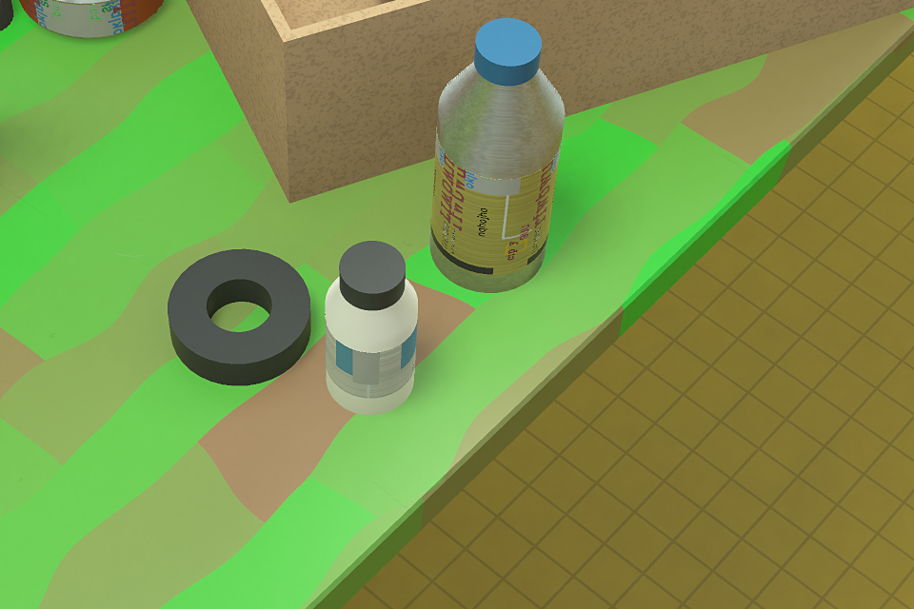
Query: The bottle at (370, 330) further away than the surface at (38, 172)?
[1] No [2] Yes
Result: 1
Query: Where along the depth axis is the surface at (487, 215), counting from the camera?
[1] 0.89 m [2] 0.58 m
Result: 1
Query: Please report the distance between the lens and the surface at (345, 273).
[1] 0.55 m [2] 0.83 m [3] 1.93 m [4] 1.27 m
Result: 2
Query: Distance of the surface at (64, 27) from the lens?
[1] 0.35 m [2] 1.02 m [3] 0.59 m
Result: 2
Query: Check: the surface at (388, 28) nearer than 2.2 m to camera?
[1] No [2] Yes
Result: 2
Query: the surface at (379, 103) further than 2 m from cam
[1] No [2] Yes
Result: 1
